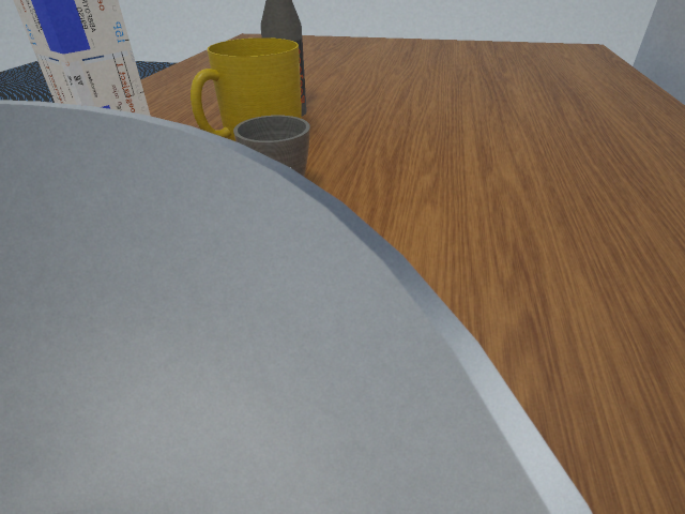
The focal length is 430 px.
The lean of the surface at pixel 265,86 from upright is 1 degree.
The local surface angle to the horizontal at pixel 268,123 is 85 degrees.
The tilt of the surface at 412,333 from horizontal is 90 degrees.
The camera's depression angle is 37 degrees.
